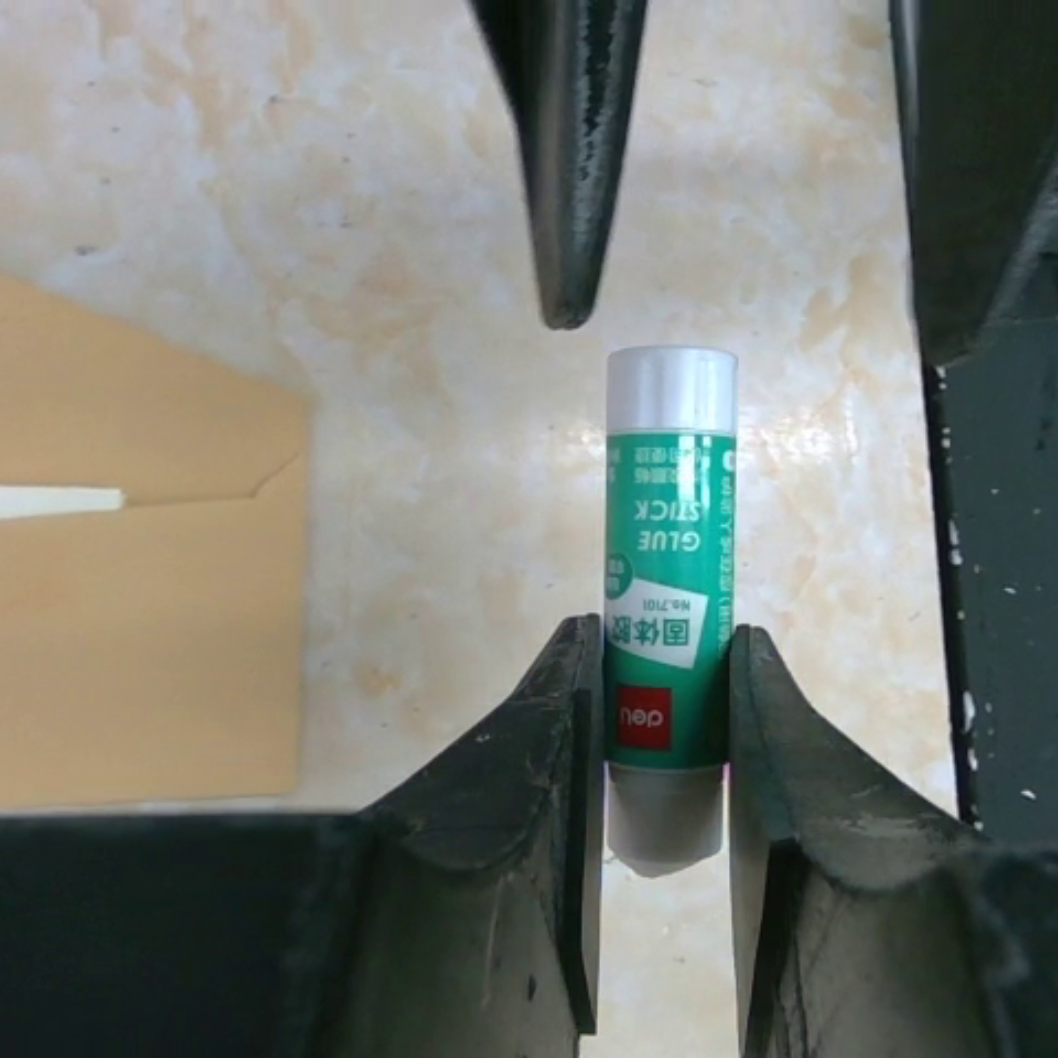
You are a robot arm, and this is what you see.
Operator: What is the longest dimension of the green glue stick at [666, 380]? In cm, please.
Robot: about 7.4 cm
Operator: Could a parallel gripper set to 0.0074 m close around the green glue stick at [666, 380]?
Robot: no
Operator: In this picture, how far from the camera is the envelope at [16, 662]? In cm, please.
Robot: about 28.3 cm
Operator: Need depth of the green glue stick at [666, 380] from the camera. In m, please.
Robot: about 0.133 m
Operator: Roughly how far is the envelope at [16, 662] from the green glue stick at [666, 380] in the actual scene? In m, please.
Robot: about 0.254 m
